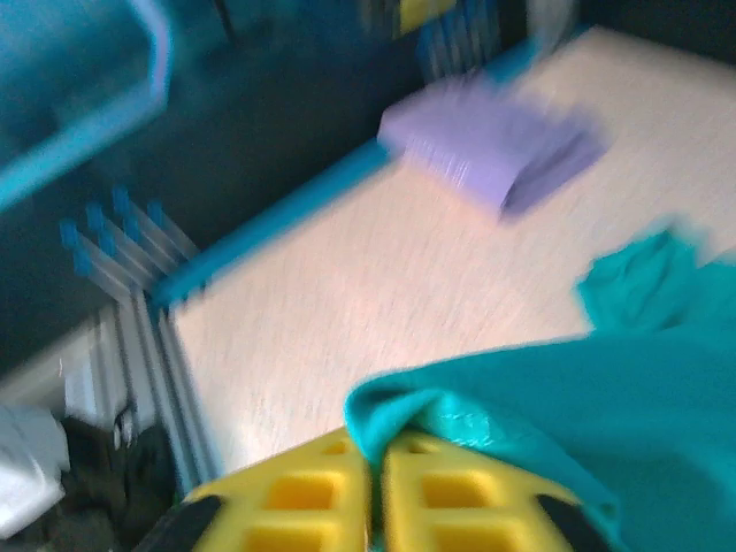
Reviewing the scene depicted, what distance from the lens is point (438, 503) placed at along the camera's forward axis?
0.072 m

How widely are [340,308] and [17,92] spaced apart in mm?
384

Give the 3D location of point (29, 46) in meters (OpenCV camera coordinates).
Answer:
(-0.320, -0.220, 0.420)

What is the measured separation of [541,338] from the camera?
15.98 inches

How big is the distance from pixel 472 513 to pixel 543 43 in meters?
0.800

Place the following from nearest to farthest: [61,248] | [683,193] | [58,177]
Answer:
[683,193] → [58,177] → [61,248]

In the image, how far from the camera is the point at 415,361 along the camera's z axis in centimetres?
43.1

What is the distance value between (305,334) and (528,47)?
57.4 centimetres

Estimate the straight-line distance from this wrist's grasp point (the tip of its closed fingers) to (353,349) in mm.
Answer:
371

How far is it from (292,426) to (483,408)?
38.5 centimetres

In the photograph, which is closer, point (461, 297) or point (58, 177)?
point (461, 297)

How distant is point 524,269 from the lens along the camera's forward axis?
0.452 metres

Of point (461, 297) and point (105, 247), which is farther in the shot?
point (105, 247)

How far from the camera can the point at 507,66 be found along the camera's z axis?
689 millimetres

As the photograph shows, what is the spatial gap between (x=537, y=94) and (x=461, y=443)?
2.060ft

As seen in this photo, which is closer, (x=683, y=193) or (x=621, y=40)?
(x=683, y=193)

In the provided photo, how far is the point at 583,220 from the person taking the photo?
463 millimetres

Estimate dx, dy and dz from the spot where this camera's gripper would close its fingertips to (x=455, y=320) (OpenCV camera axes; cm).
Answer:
(8.3, 0.4, 35.1)

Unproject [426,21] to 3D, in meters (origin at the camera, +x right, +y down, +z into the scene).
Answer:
(0.075, -0.347, 0.597)

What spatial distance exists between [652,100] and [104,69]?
613 mm

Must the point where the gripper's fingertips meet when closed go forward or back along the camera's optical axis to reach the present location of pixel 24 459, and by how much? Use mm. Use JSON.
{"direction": "forward", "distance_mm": 192}

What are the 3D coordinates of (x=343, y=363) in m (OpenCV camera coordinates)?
(-0.027, 0.084, 0.455)

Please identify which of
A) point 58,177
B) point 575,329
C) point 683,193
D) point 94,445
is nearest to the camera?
point 94,445

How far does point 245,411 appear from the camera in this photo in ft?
1.504

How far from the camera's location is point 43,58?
0.430 metres

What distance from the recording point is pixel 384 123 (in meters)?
0.621

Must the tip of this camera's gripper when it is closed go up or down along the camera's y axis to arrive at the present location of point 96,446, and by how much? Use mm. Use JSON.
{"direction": "down", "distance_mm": 93}
